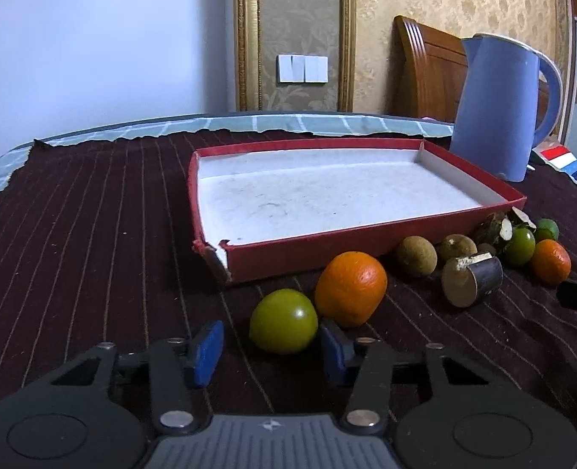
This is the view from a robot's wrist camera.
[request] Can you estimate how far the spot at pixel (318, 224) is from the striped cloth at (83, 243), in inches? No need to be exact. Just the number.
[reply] 8
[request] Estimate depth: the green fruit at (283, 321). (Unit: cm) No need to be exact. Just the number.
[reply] 14
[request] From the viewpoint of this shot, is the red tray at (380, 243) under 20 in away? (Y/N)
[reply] Y
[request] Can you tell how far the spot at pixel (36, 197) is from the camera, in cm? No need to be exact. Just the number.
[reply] 31
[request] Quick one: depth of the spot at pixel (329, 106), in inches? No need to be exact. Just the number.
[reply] 39
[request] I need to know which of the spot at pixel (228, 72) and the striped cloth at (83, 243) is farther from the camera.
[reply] spot at pixel (228, 72)
